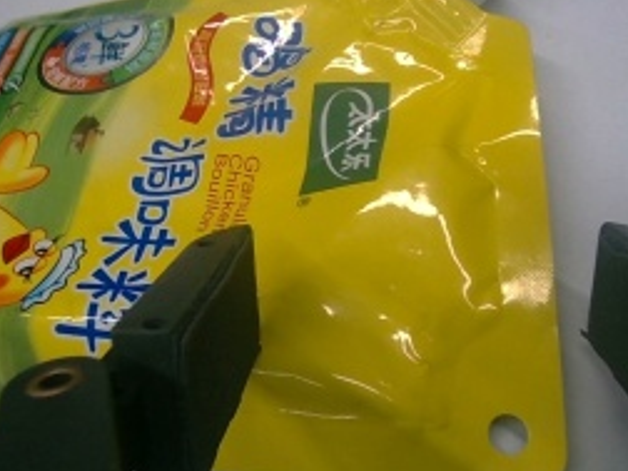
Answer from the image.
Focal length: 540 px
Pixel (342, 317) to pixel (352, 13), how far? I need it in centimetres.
~8.7 cm.
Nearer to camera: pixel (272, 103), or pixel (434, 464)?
Pixel (434, 464).
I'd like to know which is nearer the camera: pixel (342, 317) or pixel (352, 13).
Pixel (342, 317).
